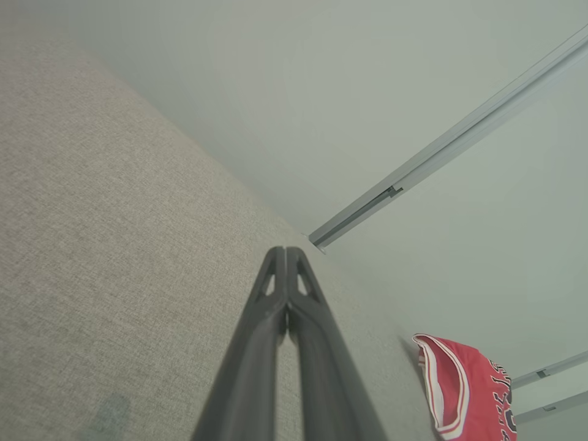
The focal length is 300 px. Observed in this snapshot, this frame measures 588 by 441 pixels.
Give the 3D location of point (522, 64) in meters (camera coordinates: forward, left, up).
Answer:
(0.557, -0.433, 0.296)

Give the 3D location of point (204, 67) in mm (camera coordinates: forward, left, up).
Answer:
(586, 178, 302)

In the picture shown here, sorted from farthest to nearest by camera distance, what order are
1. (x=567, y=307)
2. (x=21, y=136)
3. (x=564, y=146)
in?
(x=567, y=307)
(x=564, y=146)
(x=21, y=136)

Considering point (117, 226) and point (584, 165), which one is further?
point (584, 165)

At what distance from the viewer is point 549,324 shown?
3.112 ft

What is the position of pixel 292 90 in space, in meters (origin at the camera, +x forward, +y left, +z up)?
(0.606, 0.004, 0.263)

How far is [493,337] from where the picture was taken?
3.335 ft

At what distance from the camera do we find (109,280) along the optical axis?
7.58 inches

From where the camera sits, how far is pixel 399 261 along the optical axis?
0.859m

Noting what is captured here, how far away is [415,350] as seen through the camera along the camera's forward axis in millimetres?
535

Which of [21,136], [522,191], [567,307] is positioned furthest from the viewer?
[567,307]

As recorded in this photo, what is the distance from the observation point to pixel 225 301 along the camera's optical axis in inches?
10.07

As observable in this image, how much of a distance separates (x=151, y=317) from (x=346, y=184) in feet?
1.933

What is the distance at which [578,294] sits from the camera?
873 millimetres

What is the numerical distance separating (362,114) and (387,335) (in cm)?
43.0

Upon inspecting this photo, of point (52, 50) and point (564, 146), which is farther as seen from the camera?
point (564, 146)

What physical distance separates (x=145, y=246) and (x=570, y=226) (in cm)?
97.0

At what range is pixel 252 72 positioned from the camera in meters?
0.590

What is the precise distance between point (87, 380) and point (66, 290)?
2.03 inches

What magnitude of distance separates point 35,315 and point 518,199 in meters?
0.889

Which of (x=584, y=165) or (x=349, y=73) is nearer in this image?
(x=349, y=73)

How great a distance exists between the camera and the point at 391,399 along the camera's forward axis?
36.7 centimetres

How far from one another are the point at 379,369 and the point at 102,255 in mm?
347
